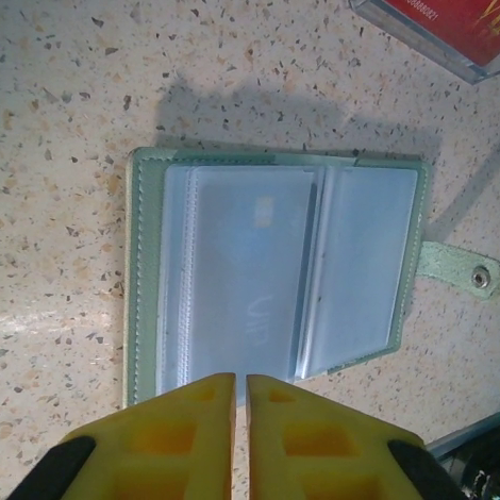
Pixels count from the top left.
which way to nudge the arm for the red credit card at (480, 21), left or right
Right.
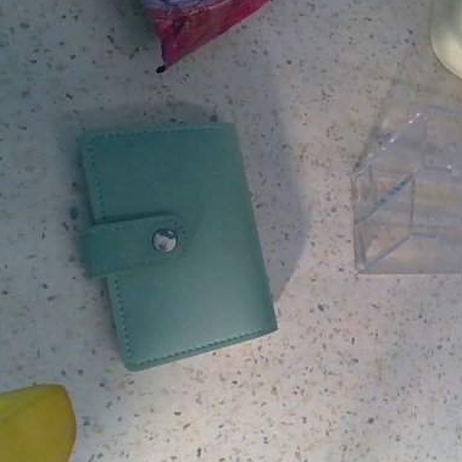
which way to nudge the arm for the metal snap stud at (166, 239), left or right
Left.
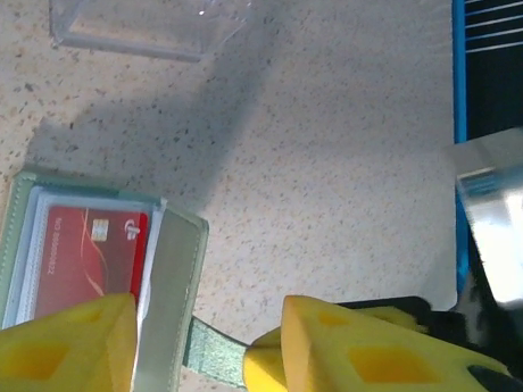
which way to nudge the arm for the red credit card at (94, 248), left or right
Left.
